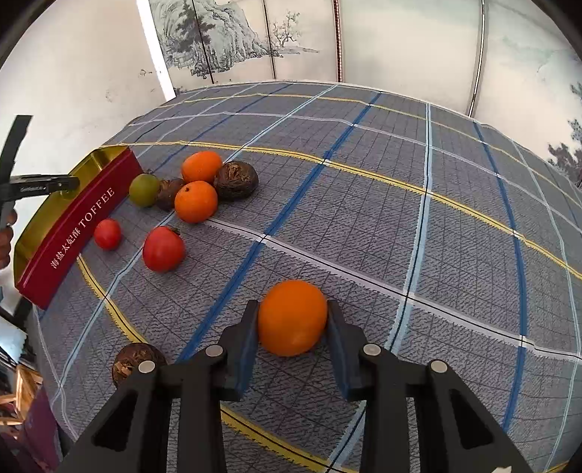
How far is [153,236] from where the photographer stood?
0.139m

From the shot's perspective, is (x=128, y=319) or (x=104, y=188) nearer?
(x=128, y=319)

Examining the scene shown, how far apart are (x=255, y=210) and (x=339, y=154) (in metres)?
0.111

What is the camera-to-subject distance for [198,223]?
18.2 cm

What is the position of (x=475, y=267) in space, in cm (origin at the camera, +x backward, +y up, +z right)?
(-12.7, -2.1, 13.5)

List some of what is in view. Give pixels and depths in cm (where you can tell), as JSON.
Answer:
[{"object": "large red fruit", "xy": [162, 249], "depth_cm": 13.8}, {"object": "dark wrinkled brown fruit", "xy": [130, 362]}, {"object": "orange fruit", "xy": [292, 318], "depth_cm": 9.6}]

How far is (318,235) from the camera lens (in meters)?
0.160

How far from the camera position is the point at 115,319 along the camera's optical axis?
129mm

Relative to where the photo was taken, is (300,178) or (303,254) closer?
(303,254)

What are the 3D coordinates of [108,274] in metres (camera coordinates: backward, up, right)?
(-0.158, -0.032, -0.166)

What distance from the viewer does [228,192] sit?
183 mm

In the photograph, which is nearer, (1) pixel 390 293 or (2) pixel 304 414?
(2) pixel 304 414

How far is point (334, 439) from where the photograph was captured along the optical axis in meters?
0.078

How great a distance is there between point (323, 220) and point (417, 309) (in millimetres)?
91

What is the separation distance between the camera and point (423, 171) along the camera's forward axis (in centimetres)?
20.1

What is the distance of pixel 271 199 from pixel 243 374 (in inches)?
5.70

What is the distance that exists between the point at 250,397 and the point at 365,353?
0.223 feet

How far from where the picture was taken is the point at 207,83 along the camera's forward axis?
48.10 inches
